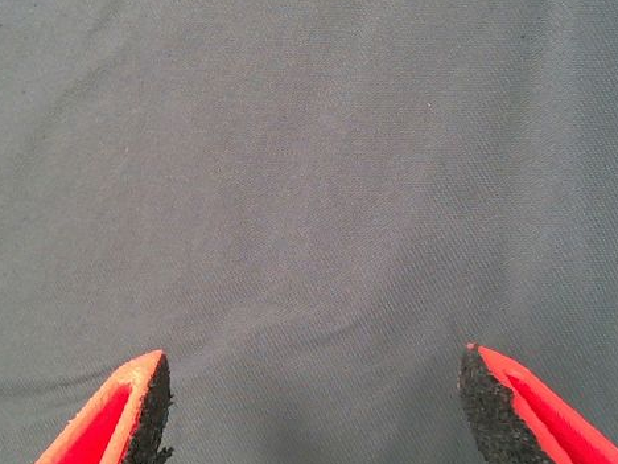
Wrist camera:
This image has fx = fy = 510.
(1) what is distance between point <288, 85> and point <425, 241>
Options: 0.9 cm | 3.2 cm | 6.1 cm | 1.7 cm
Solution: 6.1 cm
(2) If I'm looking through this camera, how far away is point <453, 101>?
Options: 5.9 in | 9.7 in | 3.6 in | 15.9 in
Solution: 5.9 in
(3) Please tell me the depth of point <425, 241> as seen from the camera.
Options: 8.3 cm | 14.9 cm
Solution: 14.9 cm
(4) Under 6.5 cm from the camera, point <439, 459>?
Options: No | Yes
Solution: No
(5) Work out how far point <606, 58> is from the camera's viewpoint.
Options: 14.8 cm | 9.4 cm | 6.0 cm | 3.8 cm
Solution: 14.8 cm
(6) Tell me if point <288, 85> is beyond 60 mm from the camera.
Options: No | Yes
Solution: Yes
